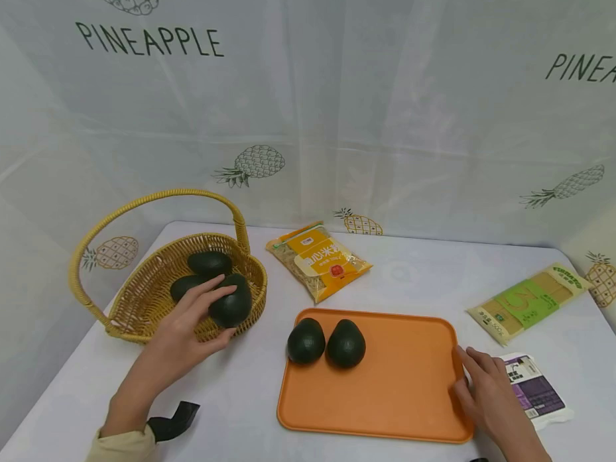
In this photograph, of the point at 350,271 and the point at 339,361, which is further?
the point at 350,271

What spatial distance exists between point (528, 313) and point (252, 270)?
554 millimetres

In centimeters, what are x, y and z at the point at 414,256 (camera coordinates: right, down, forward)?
(25.7, 7.0, 70.8)

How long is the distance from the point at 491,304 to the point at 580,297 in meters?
0.20

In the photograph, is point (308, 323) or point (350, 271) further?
point (350, 271)

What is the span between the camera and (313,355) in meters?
0.51

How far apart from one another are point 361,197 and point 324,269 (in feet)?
0.62

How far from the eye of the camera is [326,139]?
1.736ft

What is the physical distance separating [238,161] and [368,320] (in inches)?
16.38

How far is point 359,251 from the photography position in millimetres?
724

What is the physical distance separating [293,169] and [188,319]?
351 millimetres

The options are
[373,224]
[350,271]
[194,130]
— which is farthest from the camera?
[373,224]

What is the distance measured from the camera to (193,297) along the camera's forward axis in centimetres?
43.2

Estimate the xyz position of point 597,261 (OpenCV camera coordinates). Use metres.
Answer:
(0.633, 0.075, 0.591)

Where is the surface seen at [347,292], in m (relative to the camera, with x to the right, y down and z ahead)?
(0.083, 0.143, 0.627)

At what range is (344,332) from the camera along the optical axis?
20.64 inches

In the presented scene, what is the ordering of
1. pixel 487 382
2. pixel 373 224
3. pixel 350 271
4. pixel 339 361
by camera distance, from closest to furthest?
1. pixel 487 382
2. pixel 339 361
3. pixel 350 271
4. pixel 373 224

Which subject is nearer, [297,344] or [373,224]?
[297,344]

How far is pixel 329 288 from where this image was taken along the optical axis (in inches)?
24.35

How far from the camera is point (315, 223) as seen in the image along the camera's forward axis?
758 millimetres

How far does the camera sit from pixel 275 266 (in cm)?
70.2

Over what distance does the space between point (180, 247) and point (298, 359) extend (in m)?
0.35

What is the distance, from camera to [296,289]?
638mm
